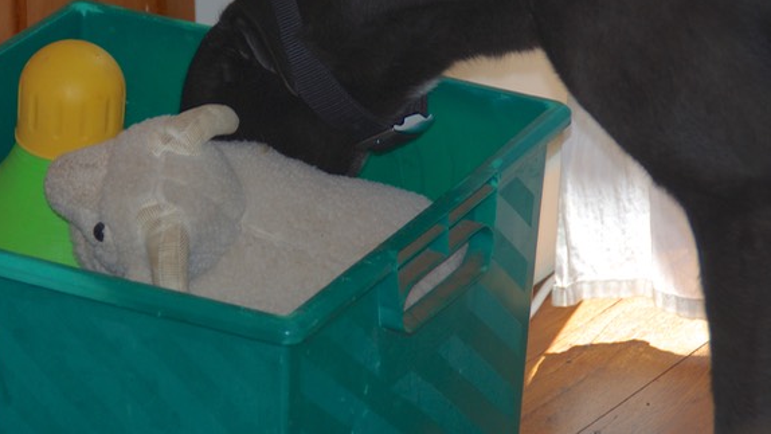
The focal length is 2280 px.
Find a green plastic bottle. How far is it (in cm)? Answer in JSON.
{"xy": [44, 133], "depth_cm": 207.0}
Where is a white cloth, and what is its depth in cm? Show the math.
Location: (619, 227)
Edges: (568, 101), (687, 316)
Size in the image = sqrt((687 - 568)**2 + (316 - 101)**2) = 246 px
True size ~ 25.6 cm
Depth = focal length * true size / size in the image = 2280 * 25.6 / 246 = 237.3 cm
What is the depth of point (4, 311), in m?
1.815
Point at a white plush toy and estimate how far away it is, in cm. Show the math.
Location: (219, 212)
Edges: (44, 186), (404, 223)
Size in the image = sqrt((404 - 44)**2 + (223 - 186)**2) = 362 px
True size ~ 30.6 cm
Depth = focal length * true size / size in the image = 2280 * 30.6 / 362 = 192.7 cm
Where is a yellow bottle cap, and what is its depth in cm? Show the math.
Location: (69, 98)
Edges: (30, 152), (104, 50)
Size in the image = sqrt((104 - 30)**2 + (152 - 50)**2) = 126 px
True size ~ 11.4 cm
Depth = focal length * true size / size in the image = 2280 * 11.4 / 126 = 206.3 cm
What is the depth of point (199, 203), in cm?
189.2
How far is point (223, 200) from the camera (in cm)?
192.6
